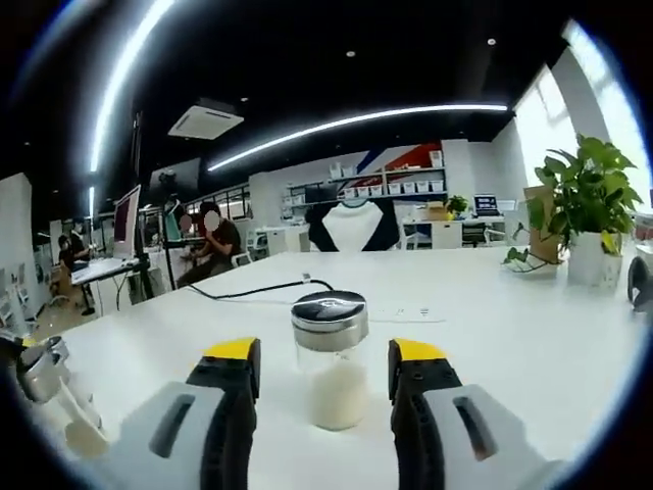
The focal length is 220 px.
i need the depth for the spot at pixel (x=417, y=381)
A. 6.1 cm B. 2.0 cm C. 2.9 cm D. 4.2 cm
A
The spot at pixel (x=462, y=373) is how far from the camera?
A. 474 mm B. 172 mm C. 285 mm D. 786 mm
B
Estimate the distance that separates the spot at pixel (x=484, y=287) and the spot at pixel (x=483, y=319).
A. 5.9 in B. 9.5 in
A
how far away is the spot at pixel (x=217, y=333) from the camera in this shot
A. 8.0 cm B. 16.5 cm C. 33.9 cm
C
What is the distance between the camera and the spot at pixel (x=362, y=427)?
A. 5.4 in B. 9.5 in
A
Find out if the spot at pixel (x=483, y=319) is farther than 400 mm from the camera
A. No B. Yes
A
